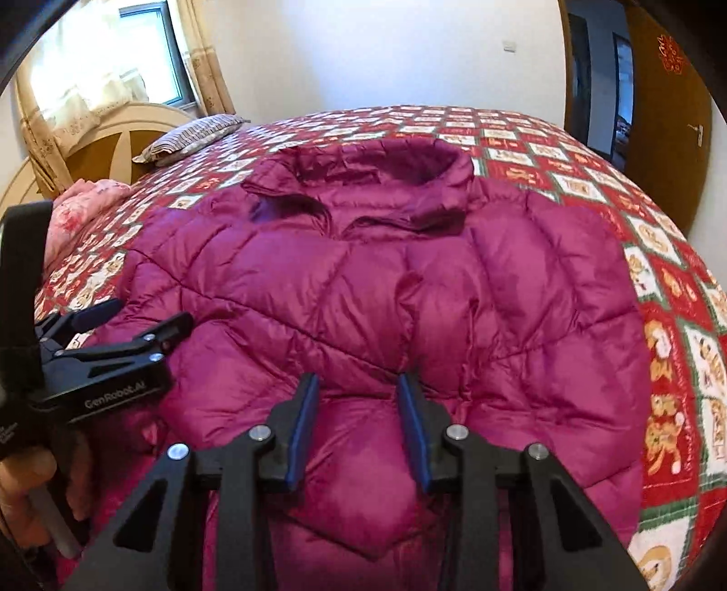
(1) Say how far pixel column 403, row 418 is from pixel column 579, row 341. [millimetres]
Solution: Approximately 89 mm
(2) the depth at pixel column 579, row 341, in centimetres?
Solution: Approximately 9.7 cm
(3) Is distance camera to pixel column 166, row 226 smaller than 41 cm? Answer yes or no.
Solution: Yes
